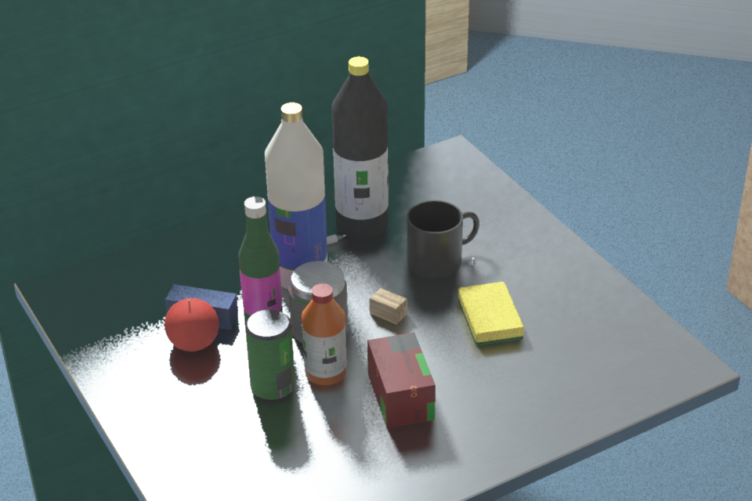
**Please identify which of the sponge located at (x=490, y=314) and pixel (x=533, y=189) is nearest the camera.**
The sponge located at (x=490, y=314), it seems.

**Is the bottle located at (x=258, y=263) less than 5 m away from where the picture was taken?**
Yes

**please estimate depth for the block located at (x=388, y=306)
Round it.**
Around 2.2 m.

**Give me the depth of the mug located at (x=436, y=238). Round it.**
Its depth is about 2.3 m.

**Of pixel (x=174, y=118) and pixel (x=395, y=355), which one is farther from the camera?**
I'd go with pixel (x=174, y=118).

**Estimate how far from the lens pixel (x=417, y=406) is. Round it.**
The camera is 2.0 m from pixel (x=417, y=406).

